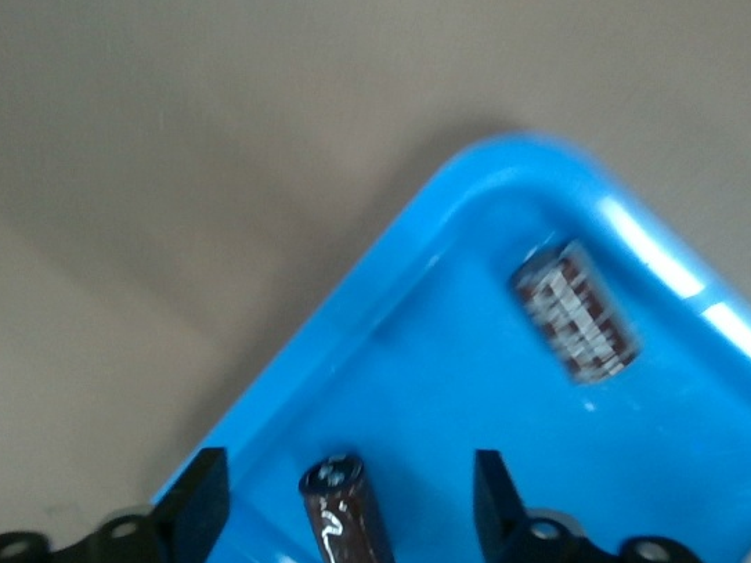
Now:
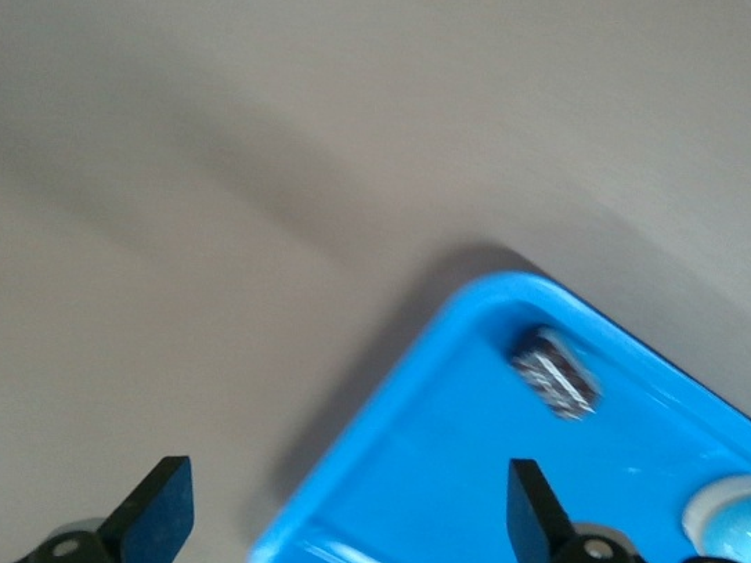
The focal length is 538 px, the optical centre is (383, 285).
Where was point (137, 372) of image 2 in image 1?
[34, 262]
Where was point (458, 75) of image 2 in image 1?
out of view
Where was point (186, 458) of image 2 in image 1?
on the gripper
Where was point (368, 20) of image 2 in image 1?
out of view
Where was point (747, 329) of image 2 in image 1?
out of view
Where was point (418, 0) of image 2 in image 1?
out of view
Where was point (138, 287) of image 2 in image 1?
[45, 143]
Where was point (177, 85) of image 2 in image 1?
out of view
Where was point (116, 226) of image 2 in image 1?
[24, 55]
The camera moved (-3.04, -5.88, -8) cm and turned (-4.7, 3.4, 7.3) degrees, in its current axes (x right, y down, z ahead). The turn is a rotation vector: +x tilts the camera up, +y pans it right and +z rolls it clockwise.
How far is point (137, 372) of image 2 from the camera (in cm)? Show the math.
Match in image 1: (34, 262)
Lens distortion: small
With the camera's turn undone = (34, 262) rotated by (4.7, -3.4, -7.3) degrees = (-18, 265)
Disparity in x = -18 − 137 = -155 px
Pixels from centre = -18 − 383 = -401 px
Depth = (focal length × move right − pixels from centre × move ahead) / disparity = (538 × (-3.04) − (-401) × (-8)) / (-155) = (-1635.52 − 3208) / (-155) = -4843.52 / (-155) = 31.2 cm
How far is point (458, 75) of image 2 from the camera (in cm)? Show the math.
Match in image 1: out of view, so can't triangulate
Depth ≈ 24.9 cm
